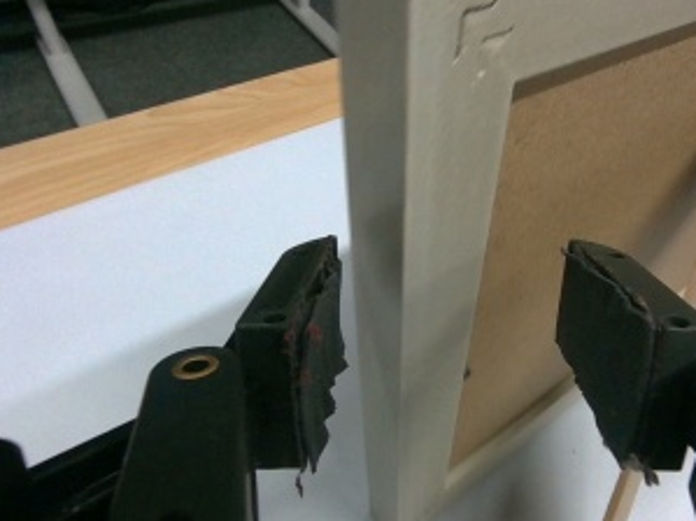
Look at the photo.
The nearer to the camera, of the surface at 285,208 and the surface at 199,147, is the surface at 285,208.
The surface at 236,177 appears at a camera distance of 326 mm.
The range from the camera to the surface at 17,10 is 1579 mm.
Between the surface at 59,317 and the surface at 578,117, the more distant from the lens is the surface at 59,317.
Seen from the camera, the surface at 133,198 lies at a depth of 310 mm.
